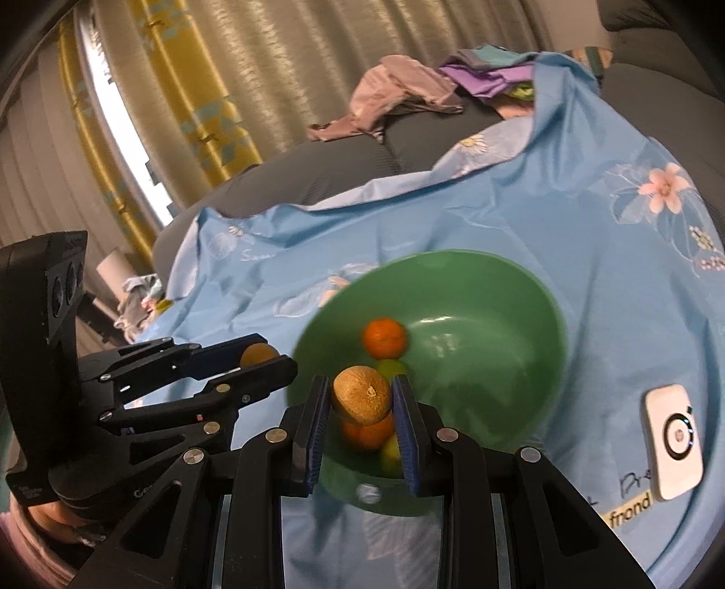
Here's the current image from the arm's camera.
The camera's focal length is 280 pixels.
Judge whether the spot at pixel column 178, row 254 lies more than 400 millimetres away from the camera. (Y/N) Y
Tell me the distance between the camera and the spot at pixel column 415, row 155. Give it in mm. roughly 523 millimetres
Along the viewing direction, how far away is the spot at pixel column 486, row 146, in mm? roughly 432 millimetres
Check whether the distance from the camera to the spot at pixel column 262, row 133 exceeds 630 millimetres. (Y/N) Y
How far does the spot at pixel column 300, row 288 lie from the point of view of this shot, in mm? roughly 440 millimetres
